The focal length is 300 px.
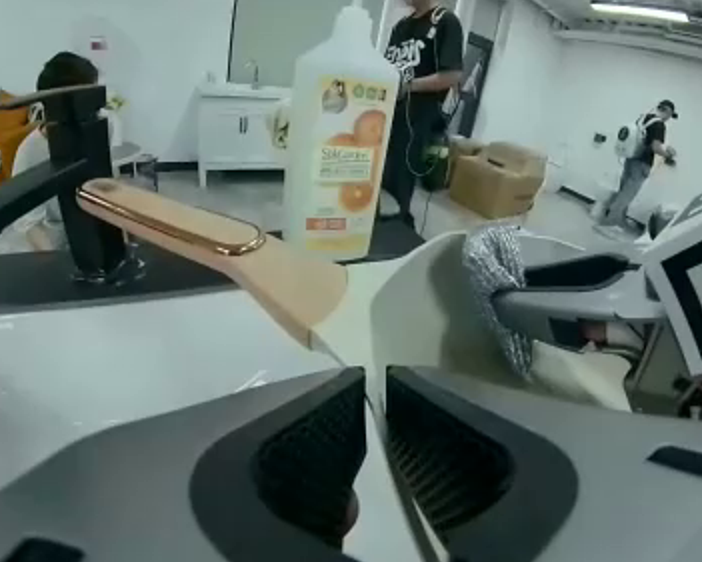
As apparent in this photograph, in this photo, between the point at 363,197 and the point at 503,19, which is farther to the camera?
the point at 503,19

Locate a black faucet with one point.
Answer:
(69, 177)

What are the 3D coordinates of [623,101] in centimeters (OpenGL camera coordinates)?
(375.8, 231.0, -267.8)

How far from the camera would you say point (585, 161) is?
135.31 inches

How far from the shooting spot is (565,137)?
358.0cm

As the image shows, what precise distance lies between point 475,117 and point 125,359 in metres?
4.535

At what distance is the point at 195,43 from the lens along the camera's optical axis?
184.5 centimetres

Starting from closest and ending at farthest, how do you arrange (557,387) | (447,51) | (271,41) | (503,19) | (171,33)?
(557,387) < (447,51) < (171,33) < (271,41) < (503,19)

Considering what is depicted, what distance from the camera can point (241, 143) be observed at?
83.92 inches

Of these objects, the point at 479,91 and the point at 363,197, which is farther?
the point at 479,91

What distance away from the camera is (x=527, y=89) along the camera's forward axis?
11.105ft

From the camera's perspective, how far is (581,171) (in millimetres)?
3534

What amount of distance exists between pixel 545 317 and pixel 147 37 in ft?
9.729

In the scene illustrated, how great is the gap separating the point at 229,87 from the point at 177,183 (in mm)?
897

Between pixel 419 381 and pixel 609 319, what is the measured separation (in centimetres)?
11.2

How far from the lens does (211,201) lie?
208.8 cm

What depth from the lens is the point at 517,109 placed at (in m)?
3.534

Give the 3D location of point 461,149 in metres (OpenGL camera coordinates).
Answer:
(1.177, 1.389, -2.854)
